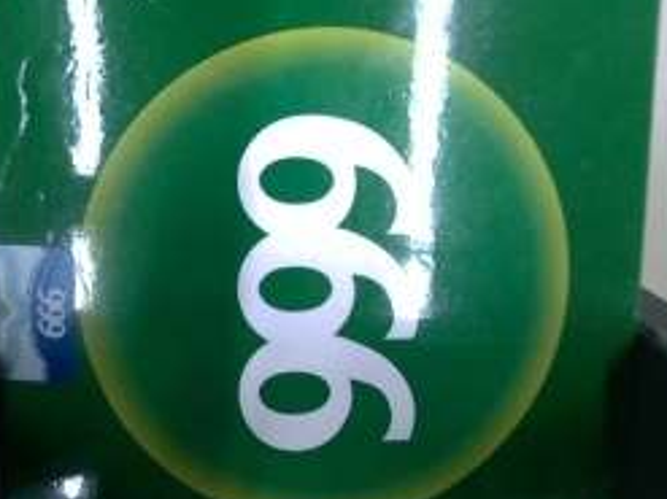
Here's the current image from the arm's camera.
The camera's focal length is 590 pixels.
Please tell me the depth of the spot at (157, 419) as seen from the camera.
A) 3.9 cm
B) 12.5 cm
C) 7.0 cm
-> C
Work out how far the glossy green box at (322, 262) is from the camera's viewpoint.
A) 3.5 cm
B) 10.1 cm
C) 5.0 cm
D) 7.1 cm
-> D
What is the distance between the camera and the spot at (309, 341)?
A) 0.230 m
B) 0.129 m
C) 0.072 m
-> C
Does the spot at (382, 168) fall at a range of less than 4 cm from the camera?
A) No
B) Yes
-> A
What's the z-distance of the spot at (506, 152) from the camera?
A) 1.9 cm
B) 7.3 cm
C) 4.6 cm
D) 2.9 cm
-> B
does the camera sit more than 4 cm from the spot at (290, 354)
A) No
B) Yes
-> B
